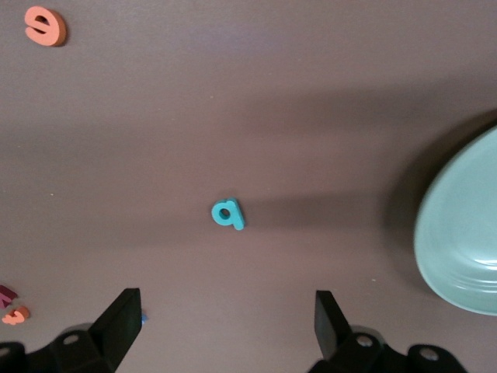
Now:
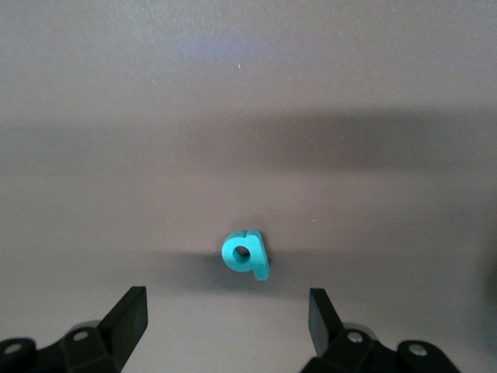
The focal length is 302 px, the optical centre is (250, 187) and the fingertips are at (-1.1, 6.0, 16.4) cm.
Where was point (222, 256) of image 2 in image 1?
[211, 215]
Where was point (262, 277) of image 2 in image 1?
[239, 227]
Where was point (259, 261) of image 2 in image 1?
[236, 217]
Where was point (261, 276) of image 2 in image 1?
[239, 227]
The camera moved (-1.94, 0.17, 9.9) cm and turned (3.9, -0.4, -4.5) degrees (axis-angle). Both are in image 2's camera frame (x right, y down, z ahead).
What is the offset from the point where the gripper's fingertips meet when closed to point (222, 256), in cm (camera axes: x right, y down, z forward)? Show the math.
Same point in image 1: (211, 215)
Lens distortion: small
Without the rotation = (211, 215) rotated by (-3.9, 0.4, 4.5) degrees = (210, 233)
Parallax in y = 233 − 256 = -23 px
Pixels from centre = 233 − 187 = 46 px
Depth = (focal length × move down − pixels from centre × move ahead) / parallax = (302 × 0.17 − 46 × 9.9) / (-23) = (51.34 − 455.4) / (-23) = -404.06 / (-23) = 17.6 cm
Right of the camera = (x − centre x) × depth / focal length = (222 − 250) × 17.6 / 302 = -1.6 cm
Down from the camera = (y − centre y) × depth / focal length = (256 − 187) × 17.6 / 302 = 4.0 cm
From the fingertips = (right, down, depth) − fingertips = (-1.6, 4.0, 17.6) − (-1.1, 6.0, 16.4) = (-0.5, -2.0, 1.2) cm
Between the fingers? maybe
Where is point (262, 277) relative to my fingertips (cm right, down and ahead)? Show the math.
Same point in image 1: (239, 227)
Lens distortion: small
Without the rotation = (239, 227) rotated by (-3.9, 0.4, 4.5) degrees = (237, 247)
Parallax in y = 247 − 277 = -30 px
Pixels from centre = 247 − 187 = 60 px
Depth = (focal length × move down − pixels from centre × move ahead) / parallax = (302 × 0.17 − 60 × 9.9) / (-30) = (51.34 − 594) / (-30) = -542.66 / (-30) = 18.1 cm
Right of the camera = (x − centre x) × depth / focal length = (262 − 250) × 18.1 / 302 = 0.7 cm
Down from the camera = (y − centre y) × depth / focal length = (277 − 187) × 18.1 / 302 = 5.4 cm
From the fingertips = (right, down, depth) − fingertips = (0.7, 5.4, 18.1) − (-1.1, 6.0, 16.4) = (1.8, -0.6, 1.7) cm
Between the fingers? no
